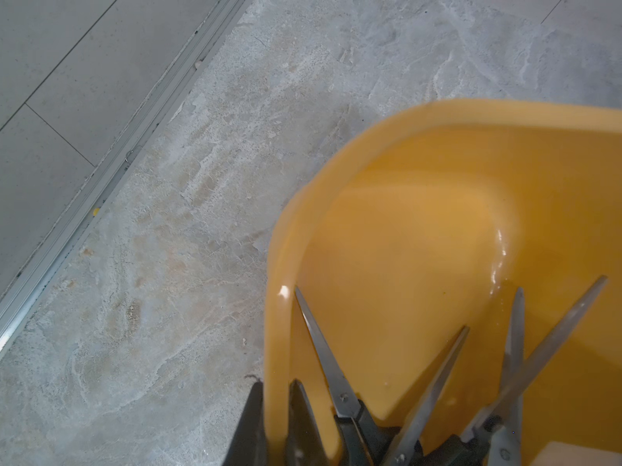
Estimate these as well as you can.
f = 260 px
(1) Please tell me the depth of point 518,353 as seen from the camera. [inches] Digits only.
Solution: 6.5
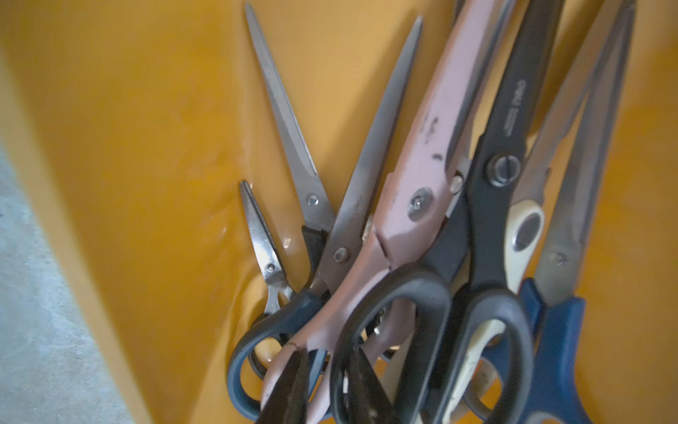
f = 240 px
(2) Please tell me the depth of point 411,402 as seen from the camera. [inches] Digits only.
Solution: 3.5
